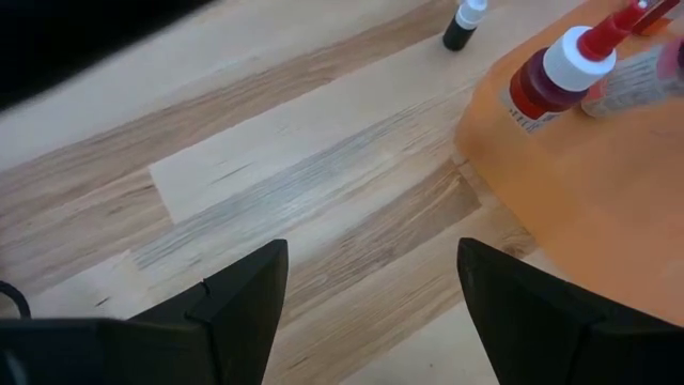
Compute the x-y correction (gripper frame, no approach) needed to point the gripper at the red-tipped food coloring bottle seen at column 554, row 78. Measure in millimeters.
right: 94 mm and up: 52 mm
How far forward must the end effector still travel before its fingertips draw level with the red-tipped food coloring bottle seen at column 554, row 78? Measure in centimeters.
8.4 cm
